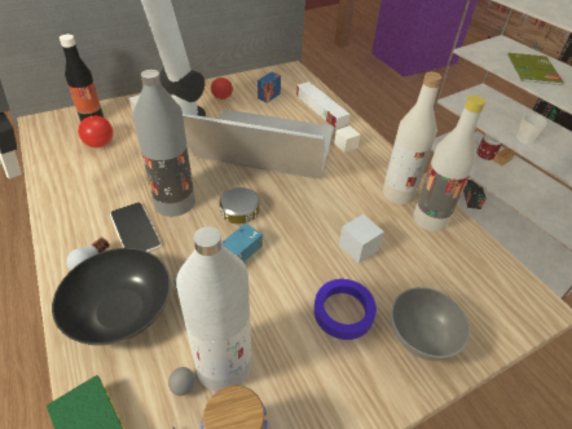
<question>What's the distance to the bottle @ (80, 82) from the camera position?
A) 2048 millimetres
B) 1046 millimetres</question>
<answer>B</answer>
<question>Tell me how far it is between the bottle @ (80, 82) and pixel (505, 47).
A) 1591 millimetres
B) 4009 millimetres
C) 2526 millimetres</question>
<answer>A</answer>
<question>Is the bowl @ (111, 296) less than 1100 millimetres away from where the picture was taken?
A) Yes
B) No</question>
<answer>A</answer>
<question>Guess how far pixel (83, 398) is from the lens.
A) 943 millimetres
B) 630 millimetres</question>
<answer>B</answer>
